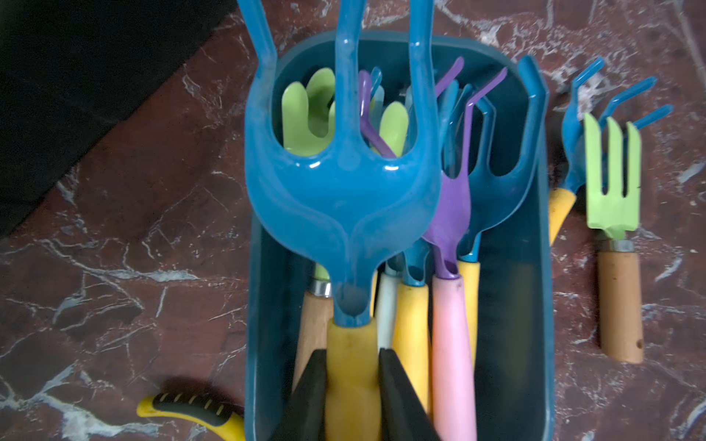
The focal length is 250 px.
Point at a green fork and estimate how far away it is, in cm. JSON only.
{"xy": [611, 208], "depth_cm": 20.0}
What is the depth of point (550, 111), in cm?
21.9
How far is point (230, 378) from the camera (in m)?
0.186
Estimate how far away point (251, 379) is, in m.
0.125
